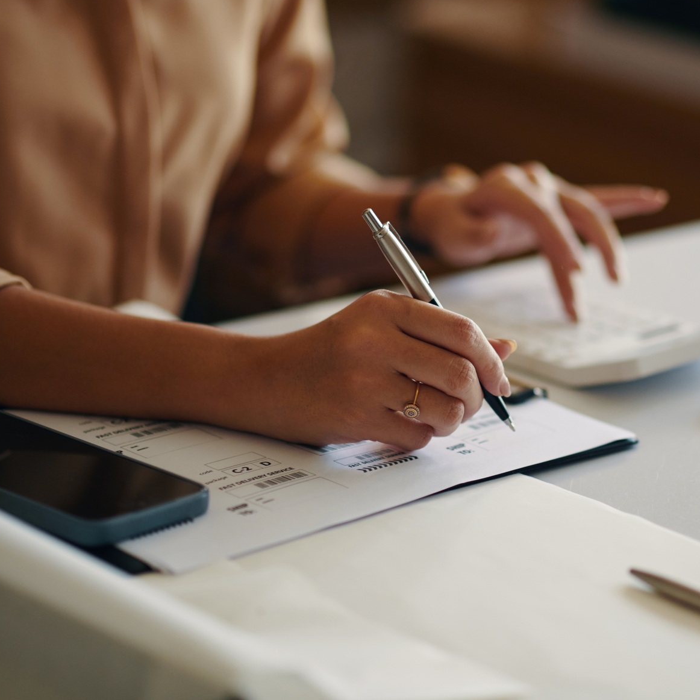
What is the depth value of the white calculator?
(a) 0.42 metres
(b) 1.15 metres
(c) 0.25 metres
(d) 0.69 metres
b
Roughly how far is the black bracelet at (408, 214) from the white calculator at (596, 340) in the actual scene?
(a) 0.10 metres
(b) 0.22 metres
b
distance camera the black bracelet
(a) 4.40 metres
(b) 1.31 metres
(c) 2.40 metres
b
